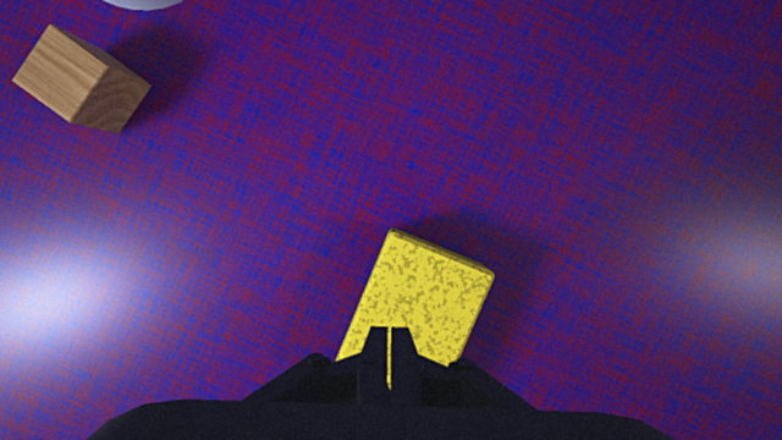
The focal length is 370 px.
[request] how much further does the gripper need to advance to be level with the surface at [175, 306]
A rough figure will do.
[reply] Around 8 centimeters.
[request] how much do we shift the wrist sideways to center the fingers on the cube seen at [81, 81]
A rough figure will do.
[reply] 14 centimeters to the left.
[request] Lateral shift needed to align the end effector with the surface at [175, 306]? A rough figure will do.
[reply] 12 centimeters to the left.
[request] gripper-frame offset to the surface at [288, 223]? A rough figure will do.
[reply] 6 centimeters to the left, 3 centimeters up, 8 centimeters forward.
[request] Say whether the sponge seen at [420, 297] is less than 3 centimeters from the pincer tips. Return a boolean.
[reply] False
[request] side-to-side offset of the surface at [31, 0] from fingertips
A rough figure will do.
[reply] 19 centimeters to the left.
